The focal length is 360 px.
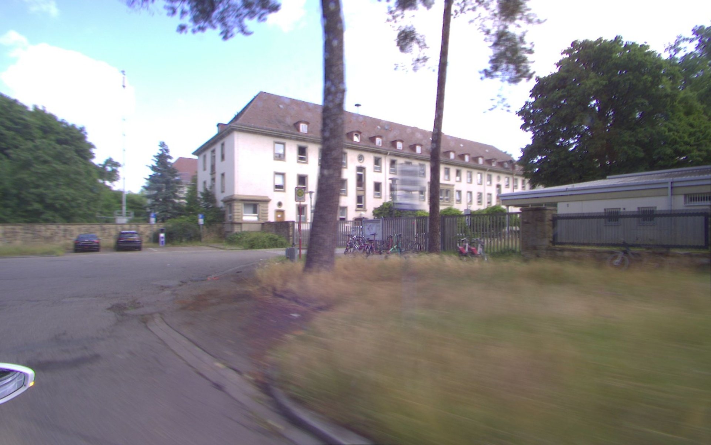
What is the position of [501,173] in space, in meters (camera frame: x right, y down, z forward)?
(27.74, -10.24, 69.23)

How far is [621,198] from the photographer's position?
20.6m

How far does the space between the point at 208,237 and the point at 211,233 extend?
1724 mm

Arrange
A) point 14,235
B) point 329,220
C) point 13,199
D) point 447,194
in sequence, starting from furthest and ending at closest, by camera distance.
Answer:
1. point 447,194
2. point 13,199
3. point 14,235
4. point 329,220

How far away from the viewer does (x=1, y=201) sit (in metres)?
37.7

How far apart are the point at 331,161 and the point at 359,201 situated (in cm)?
4279

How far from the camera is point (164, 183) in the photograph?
41.2 metres

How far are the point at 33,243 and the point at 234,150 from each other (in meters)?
19.0

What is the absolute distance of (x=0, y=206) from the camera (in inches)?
1446

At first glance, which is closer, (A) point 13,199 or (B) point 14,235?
(B) point 14,235

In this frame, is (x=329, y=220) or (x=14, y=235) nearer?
(x=329, y=220)

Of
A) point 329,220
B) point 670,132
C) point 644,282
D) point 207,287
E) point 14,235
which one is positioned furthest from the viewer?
point 14,235

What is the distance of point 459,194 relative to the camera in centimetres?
6232

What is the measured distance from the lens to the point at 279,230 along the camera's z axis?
3794 cm

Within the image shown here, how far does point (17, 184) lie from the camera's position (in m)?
39.5

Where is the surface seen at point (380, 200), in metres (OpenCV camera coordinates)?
(3.41, -3.87, 51.39)

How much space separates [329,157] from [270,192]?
33417mm

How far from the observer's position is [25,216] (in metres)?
39.1

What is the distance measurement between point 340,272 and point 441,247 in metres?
12.5

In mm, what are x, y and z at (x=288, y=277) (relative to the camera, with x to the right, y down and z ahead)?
(-1695, 1153, 9084)

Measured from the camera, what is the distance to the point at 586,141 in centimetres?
3050

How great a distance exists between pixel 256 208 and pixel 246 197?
1.87m

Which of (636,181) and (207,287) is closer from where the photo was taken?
(207,287)
